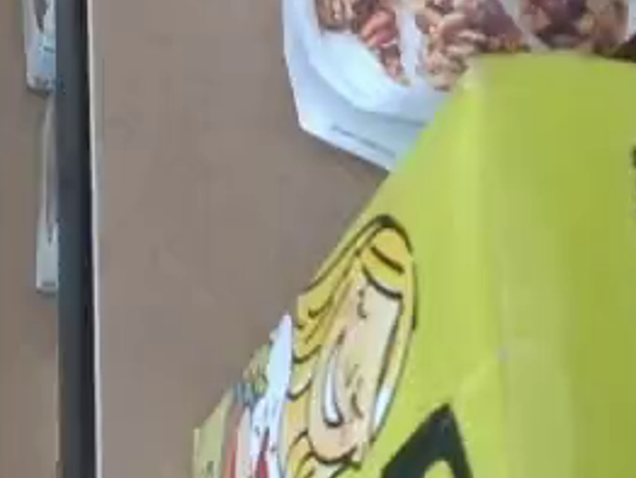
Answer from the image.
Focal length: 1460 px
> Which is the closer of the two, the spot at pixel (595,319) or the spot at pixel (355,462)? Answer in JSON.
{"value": "spot at pixel (595,319)"}
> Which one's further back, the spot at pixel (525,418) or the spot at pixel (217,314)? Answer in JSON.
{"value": "spot at pixel (217,314)"}
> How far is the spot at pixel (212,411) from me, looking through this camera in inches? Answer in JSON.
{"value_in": 12.3}
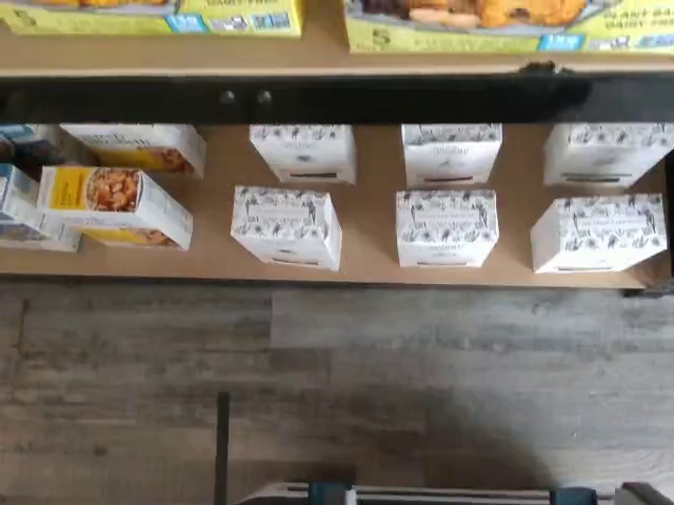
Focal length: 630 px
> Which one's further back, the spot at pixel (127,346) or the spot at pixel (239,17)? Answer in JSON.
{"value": "spot at pixel (127,346)"}
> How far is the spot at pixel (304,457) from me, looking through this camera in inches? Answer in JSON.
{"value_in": 39.1}
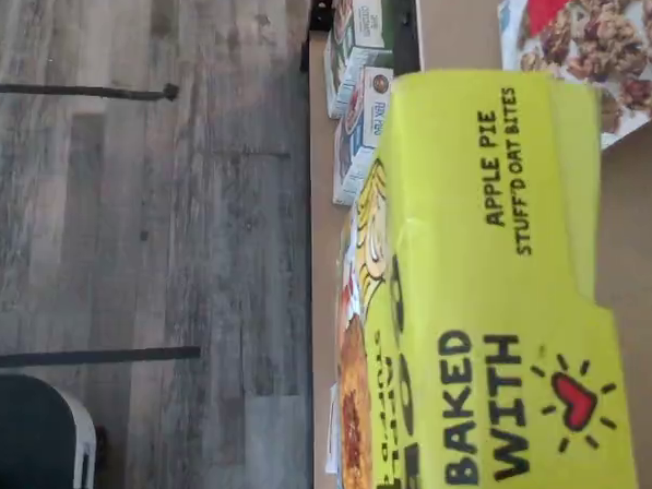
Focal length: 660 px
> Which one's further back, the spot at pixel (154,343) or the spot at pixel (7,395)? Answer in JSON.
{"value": "spot at pixel (154,343)"}
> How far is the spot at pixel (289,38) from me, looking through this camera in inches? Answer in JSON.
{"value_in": 50.0}
